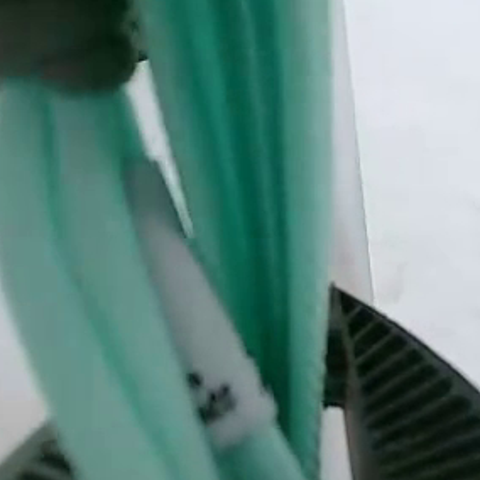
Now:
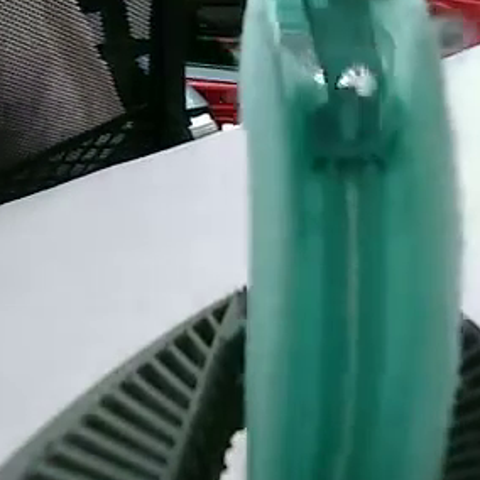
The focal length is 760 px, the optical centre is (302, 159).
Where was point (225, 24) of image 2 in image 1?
out of view
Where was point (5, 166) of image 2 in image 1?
hidden
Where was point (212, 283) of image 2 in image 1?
hidden
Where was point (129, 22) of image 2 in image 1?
out of view
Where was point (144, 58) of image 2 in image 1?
out of view
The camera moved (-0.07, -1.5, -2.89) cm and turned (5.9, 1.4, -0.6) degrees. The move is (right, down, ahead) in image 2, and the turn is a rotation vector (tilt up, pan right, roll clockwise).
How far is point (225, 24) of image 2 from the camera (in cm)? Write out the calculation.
Match in image 1: out of view, so can't triangulate
Depth ≈ 156.2 cm
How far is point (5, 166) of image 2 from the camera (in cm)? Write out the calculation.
Match in image 1: hidden, so can't triangulate
Depth ≈ 65.5 cm
